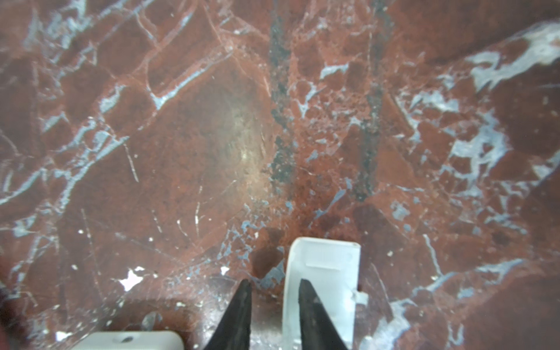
From the hand camera's perspective, the white cover near <326, 263> is offset from the gripper centerline by 0.7 centimeters up.
Looking down the gripper's axis, the fingertips are behind the white cover near <326, 263> by 0.7 centimeters.
Relative to the jaws, the side-to-side position of the white cover near <326, 263> is 2.8 centimeters right.
